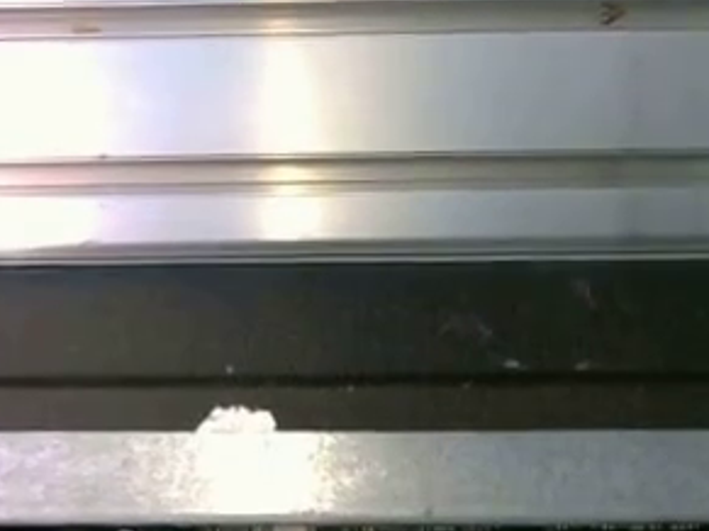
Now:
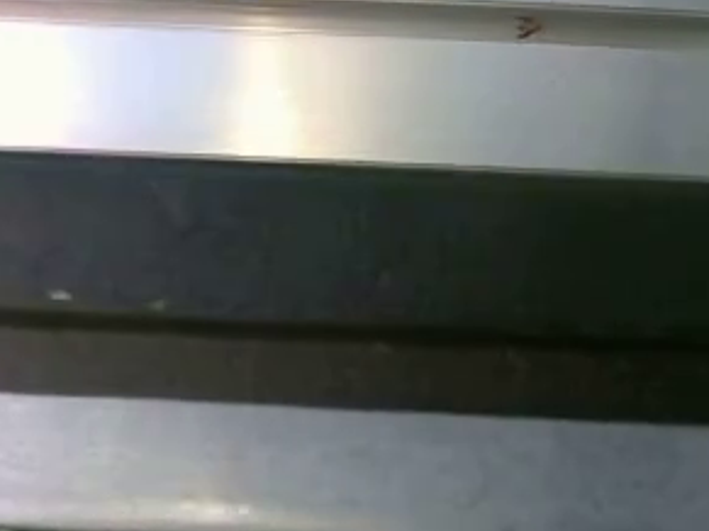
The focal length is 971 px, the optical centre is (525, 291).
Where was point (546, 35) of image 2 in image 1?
[630, 20]
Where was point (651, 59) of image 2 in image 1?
out of view
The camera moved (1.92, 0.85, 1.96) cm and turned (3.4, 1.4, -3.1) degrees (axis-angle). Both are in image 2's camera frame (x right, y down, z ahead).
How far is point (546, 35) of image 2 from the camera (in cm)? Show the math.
In image 1: (630, 20)
Lens distortion: small
With the camera's turn undone = (630, 20) rotated by (-3.4, -1.4, 3.1) degrees = (617, 87)
Disparity in x = 617 - 546 = 71 px
Pixels from centre = 617 - 525 = 92 px
Depth = (focal length · move right - pixels from centre · move ahead) / disparity = (971 · 1.92 - 92 · 1.96) / 71 = (1864.32 - 180.32) / 71 = 1684 / 71 = 23.7 cm
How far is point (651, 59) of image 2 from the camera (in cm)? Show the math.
In image 1: out of view, so can't triangulate
Depth by eye ≈ 23.6 cm
